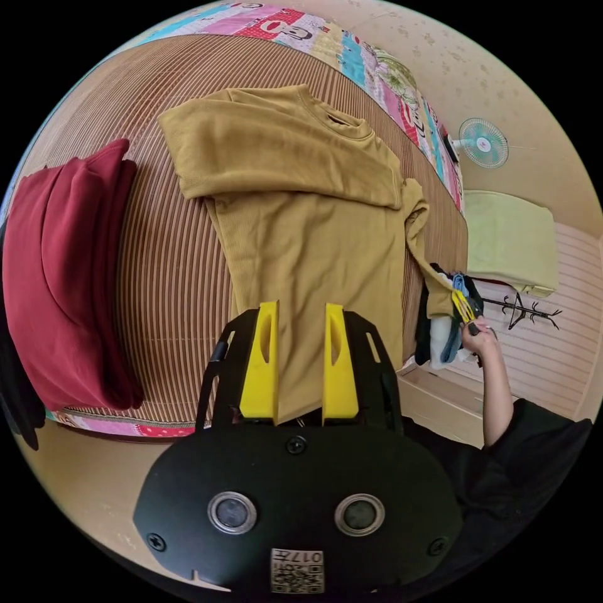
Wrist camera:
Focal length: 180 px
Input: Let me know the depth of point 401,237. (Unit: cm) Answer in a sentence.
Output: It's roughly 54.2 centimetres from the lens.
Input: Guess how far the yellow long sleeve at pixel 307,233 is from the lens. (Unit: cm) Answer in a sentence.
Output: The depth is 35.6 centimetres.
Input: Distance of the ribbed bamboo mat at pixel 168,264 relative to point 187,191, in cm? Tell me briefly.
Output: Estimated: 11.9 centimetres.
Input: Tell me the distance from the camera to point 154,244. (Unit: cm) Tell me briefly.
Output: About 21.2 centimetres.
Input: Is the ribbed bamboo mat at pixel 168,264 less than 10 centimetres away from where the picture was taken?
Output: Nope
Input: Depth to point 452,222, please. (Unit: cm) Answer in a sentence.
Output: It's roughly 88.6 centimetres from the lens.
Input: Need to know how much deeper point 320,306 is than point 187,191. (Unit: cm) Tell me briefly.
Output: 21.2 centimetres behind.
